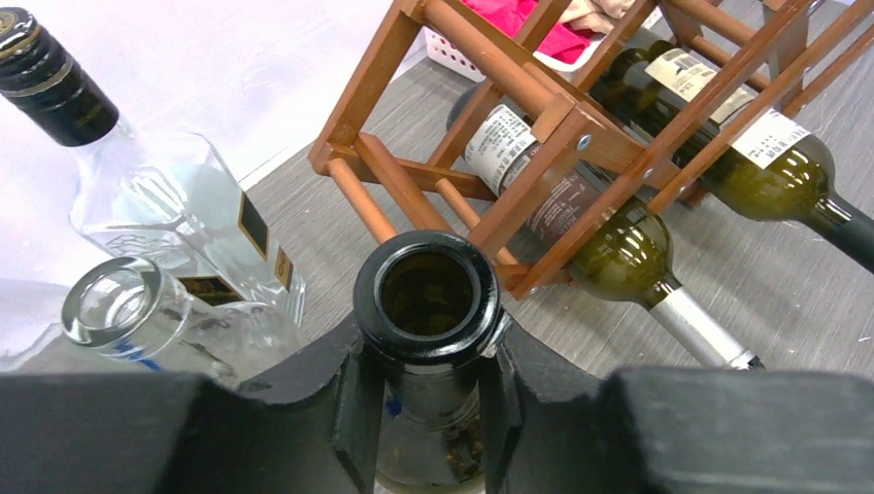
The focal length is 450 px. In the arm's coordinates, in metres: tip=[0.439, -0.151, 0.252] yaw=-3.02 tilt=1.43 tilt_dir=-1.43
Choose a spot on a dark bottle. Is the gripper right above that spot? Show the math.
Dark bottle: pixel (432, 318)
Going straight down, the gripper lands at: (429, 303)
Offset right in the image: about 0.003 m
Offset up in the image: about -0.010 m
Image right, in the arm's axes = (cos(yaw), sin(yaw)) = (cos(-3.02), sin(-3.02)) = (-0.993, -0.121)
Image up, in the arm's axes = (-sin(yaw), cos(yaw)) = (0.121, -0.993)
Move = offset right * image right + offset up * image up = 0.003 * (-0.993, -0.121) + (-0.010) * (0.121, -0.993) = (-0.004, 0.010) m
Target = tip + move = (0.439, -0.151) + (-0.004, 0.010) = (0.435, -0.141) m
Length of the move = sqrt((-0.004)^2 + 0.010^2) = 0.011 m
Lined up (within 0.02 m)? 0.011 < 0.02, so yes
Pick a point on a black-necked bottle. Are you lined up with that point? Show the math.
Black-necked bottle: pixel (165, 210)
Going straight down, the gripper lands at: (429, 303)
Offset right in the image: about -0.142 m
Offset up in the image: about 0.075 m
Image right, in the arm's axes = (cos(yaw), sin(yaw)) = (cos(-3.02), sin(-3.02)) = (-0.993, -0.121)
Image up, in the arm's axes = (-sin(yaw), cos(yaw)) = (0.121, -0.993)
Move = offset right * image right + offset up * image up = -0.142 * (-0.993, -0.121) + 0.075 * (0.121, -0.993) = (0.150, -0.057) m
Target = tip + move = (0.439, -0.151) + (0.150, -0.057) = (0.589, -0.208) m
Length of the move = sqrt(0.150^2 + (-0.057)^2) = 0.160 m
Lined up (within 0.02 m)? 0.160 >= 0.02, so no
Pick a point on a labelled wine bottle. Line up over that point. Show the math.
Labelled wine bottle: pixel (769, 177)
Going straight down, the gripper lands at: (429, 303)
Offset right in the image: about 0.239 m
Offset up in the image: about 0.155 m
Image right, in the arm's axes = (cos(yaw), sin(yaw)) = (cos(-3.02), sin(-3.02)) = (-0.993, -0.121)
Image up, in the arm's axes = (-sin(yaw), cos(yaw)) = (0.121, -0.993)
Move = offset right * image right + offset up * image up = 0.239 * (-0.993, -0.121) + 0.155 * (0.121, -0.993) = (-0.219, -0.183) m
Target = tip + move = (0.439, -0.151) + (-0.219, -0.183) = (0.220, -0.334) m
Length of the move = sqrt((-0.219)^2 + (-0.183)^2) = 0.285 m
Lined up before moving (within 0.02 m)? 0.285 >= 0.02, so no
